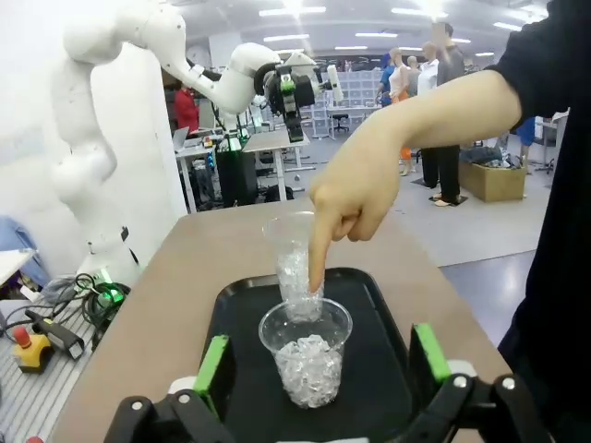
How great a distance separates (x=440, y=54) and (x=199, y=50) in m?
4.04

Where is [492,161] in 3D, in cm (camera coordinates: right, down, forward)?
(226.0, -78.1, 322.2)

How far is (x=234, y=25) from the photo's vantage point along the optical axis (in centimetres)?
481.2

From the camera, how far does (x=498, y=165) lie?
313.1 cm

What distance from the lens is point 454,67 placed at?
256.0 centimetres

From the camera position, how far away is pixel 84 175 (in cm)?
67.0

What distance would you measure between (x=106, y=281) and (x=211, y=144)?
2512 millimetres

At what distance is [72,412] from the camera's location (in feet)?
1.09

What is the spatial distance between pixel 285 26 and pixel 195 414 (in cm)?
590.0

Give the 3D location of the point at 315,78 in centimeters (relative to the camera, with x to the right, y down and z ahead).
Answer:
(5.4, -32.1, 65.5)

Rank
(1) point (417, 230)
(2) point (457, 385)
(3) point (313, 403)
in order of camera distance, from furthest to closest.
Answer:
1. (1) point (417, 230)
2. (3) point (313, 403)
3. (2) point (457, 385)

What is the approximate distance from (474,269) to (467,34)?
520.8 centimetres

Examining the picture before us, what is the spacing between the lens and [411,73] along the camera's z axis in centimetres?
401.7

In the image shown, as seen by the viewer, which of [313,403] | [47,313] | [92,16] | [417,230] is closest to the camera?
[313,403]

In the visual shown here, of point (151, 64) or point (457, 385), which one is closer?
point (457, 385)

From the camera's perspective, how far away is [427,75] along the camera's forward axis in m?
3.31

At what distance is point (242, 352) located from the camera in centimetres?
42.7

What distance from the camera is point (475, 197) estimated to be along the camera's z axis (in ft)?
10.80

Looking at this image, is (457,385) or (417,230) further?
(417,230)

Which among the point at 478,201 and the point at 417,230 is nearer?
the point at 417,230

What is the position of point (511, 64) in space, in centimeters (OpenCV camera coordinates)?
(27.5, -20.8, 31.5)

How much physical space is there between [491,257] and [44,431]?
8.641 ft

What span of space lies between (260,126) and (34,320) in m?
4.00
